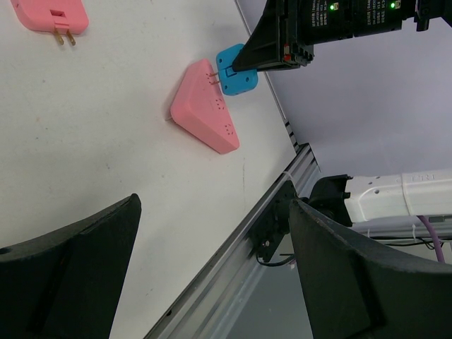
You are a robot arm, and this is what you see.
Only counting the approach direction, the pink triangular socket block located at <203, 114> is forward of the fingertip plane by 8.7 inches.
From the hand's current position, the pink triangular socket block located at <203, 114> is to the left.
